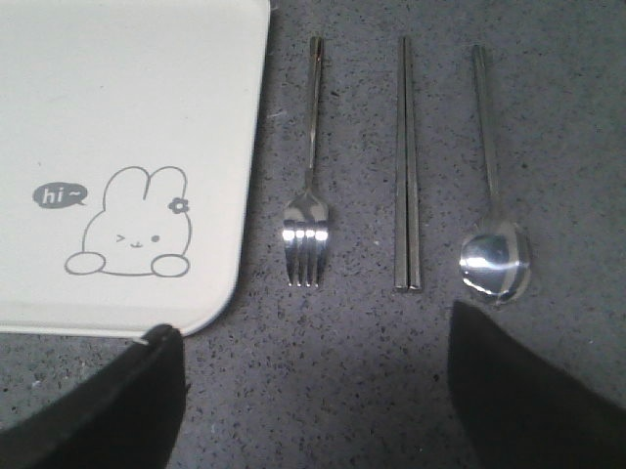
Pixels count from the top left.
What is the remaining forward travel for the fingers to reach the spoon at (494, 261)?
[A] 13.9 cm
[B] 7.8 cm
A

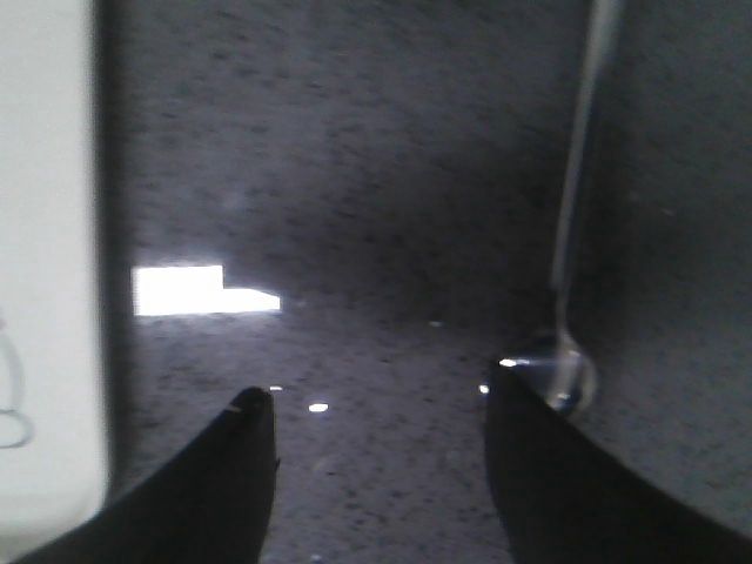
What is the remaining forward travel for the fingers to reach the spoon?
[A] 25.5 cm
[B] 6.9 cm
[C] 13.3 cm
[D] 48.9 cm
B

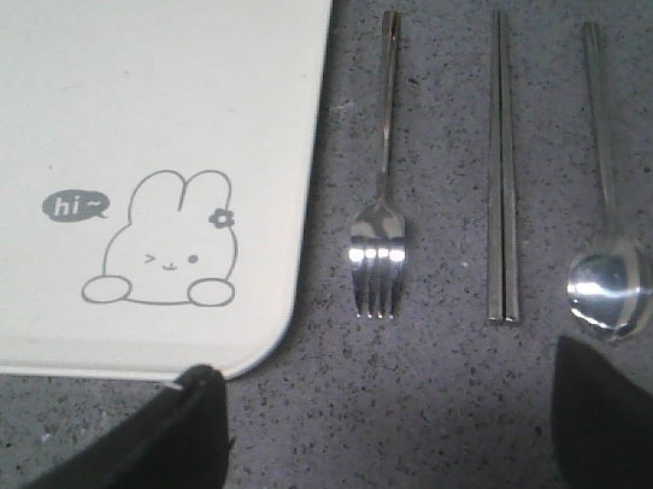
What is the remaining forward travel for the fingers to reach the fork?
[A] 23.0 cm
[B] 10.1 cm
[C] 6.7 cm
[D] 15.3 cm
D

